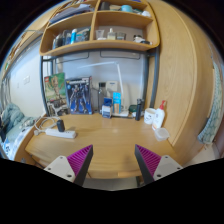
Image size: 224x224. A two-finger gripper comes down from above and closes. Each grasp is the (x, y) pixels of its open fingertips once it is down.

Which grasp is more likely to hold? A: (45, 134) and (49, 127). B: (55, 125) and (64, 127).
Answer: B

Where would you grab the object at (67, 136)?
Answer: [[56, 126], [64, 122]]

